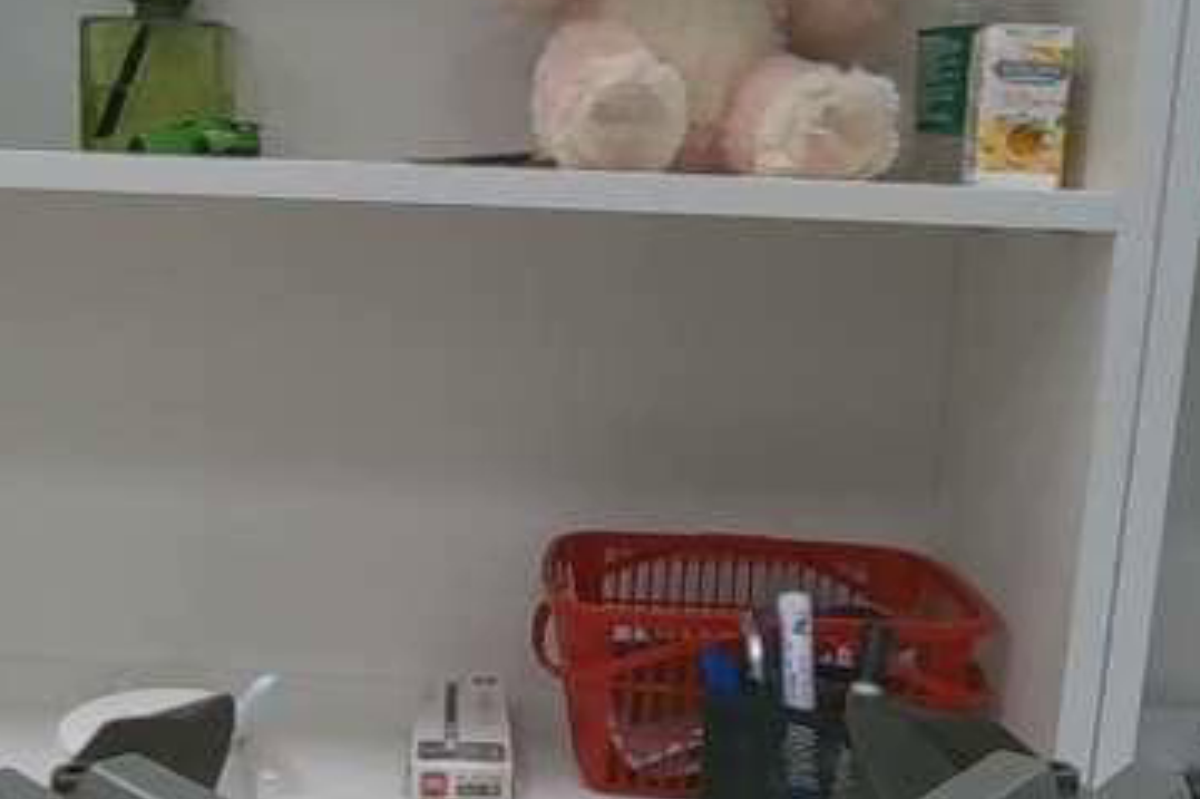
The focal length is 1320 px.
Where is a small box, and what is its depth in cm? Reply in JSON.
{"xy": [459, 737], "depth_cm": 76.2}
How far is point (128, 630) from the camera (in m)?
0.91
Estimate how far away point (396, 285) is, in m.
0.86
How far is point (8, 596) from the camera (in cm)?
91.4
